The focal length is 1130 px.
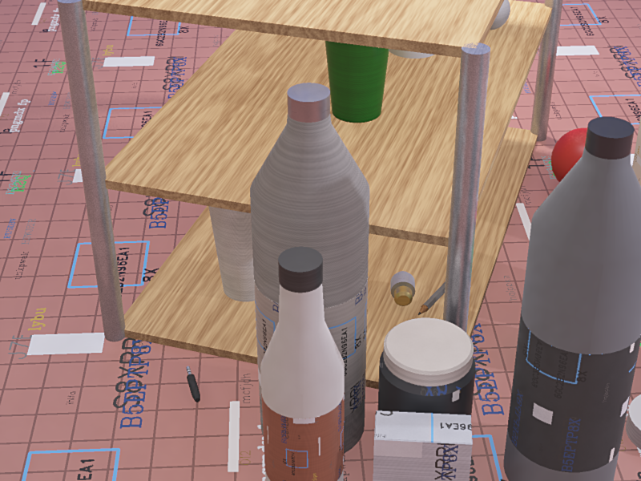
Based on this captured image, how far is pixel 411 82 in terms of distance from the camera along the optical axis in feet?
3.679

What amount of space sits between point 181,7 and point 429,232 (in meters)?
0.259

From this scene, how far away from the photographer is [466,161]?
0.837 metres

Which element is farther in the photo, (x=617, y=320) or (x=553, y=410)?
(x=553, y=410)

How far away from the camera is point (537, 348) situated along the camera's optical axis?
81.5 centimetres

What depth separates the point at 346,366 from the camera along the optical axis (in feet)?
2.895

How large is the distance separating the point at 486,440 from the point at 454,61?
41.1cm

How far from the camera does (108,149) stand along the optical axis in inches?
53.57

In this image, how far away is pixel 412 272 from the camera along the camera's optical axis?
44.54 inches

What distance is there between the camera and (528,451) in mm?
867

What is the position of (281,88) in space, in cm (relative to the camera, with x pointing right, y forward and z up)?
(-3.8, 111.1, 14.9)

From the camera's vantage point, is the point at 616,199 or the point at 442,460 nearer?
the point at 616,199

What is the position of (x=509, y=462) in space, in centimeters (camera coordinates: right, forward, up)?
(15.0, 89.9, -17.6)

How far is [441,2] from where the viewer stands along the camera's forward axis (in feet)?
2.847

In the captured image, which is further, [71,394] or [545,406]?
[71,394]

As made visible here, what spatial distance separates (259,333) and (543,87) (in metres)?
0.598

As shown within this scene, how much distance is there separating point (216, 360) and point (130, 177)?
0.614ft
